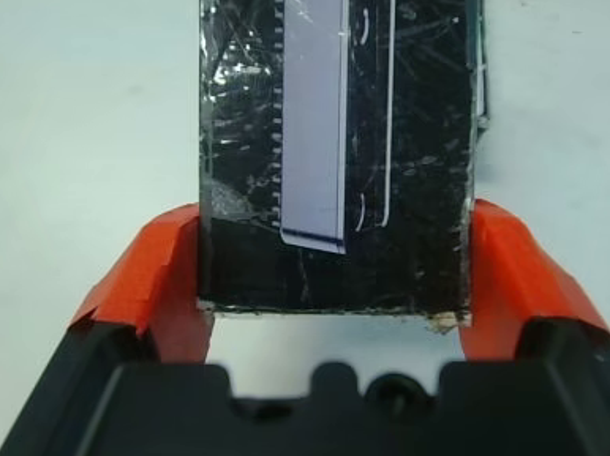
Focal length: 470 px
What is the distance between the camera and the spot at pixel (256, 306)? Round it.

11 cm from the camera.

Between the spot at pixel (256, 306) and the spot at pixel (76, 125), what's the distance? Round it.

About 12 cm apart.

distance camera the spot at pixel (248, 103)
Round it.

It's roughly 11 cm from the lens.

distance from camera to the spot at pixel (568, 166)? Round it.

Maybe 20 cm.

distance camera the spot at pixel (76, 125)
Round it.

18 cm or so.

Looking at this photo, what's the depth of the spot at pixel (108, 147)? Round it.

Roughly 18 cm.

